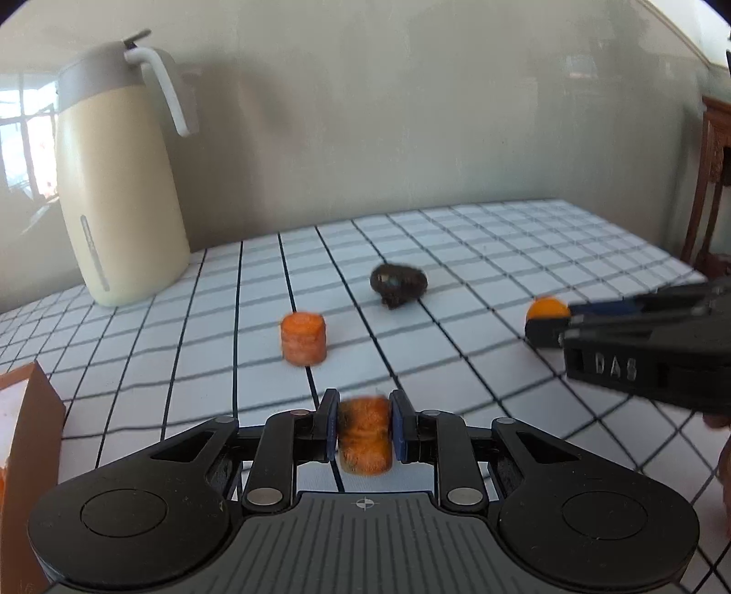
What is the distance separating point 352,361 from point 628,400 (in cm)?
18.1

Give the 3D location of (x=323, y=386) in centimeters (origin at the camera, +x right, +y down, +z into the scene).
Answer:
(-2.5, 4.2, 19.8)

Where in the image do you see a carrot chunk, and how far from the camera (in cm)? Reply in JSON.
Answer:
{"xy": [365, 434], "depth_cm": 12.0}

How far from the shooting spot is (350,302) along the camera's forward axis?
0.271 meters

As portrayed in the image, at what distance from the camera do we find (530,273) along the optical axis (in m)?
0.297

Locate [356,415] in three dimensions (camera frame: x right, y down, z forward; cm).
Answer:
(-0.4, 3.8, 12.5)

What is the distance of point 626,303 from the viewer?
15.3 cm

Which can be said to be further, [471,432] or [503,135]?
[503,135]

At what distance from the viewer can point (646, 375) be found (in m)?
0.083

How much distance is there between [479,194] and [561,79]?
0.951 ft

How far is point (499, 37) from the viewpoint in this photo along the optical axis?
369 millimetres

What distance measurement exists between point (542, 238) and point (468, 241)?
10.0 cm

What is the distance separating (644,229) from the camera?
2.229 feet

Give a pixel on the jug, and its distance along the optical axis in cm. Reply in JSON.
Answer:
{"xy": [121, 183], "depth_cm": 24.0}

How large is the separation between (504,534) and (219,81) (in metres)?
0.477

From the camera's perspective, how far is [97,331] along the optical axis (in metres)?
0.258

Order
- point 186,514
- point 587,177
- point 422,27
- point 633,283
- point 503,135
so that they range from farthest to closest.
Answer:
point 587,177, point 503,135, point 422,27, point 633,283, point 186,514

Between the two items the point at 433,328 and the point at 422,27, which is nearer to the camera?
the point at 433,328

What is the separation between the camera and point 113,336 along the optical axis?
0.250 meters
